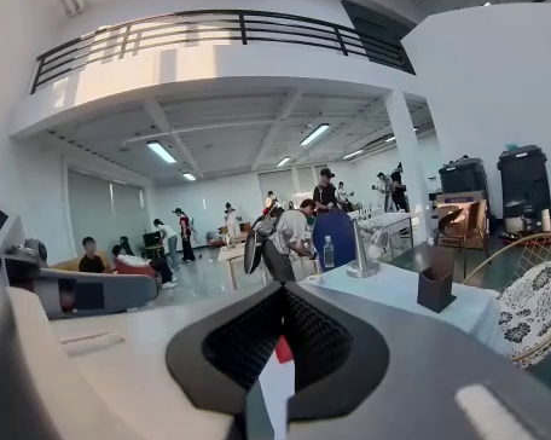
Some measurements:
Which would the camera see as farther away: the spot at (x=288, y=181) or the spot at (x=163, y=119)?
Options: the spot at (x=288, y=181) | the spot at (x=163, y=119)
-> the spot at (x=288, y=181)
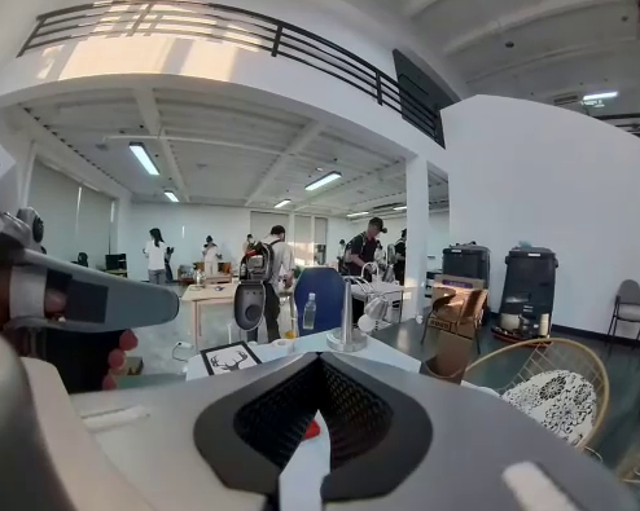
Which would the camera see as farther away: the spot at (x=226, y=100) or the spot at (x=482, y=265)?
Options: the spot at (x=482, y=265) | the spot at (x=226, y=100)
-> the spot at (x=482, y=265)
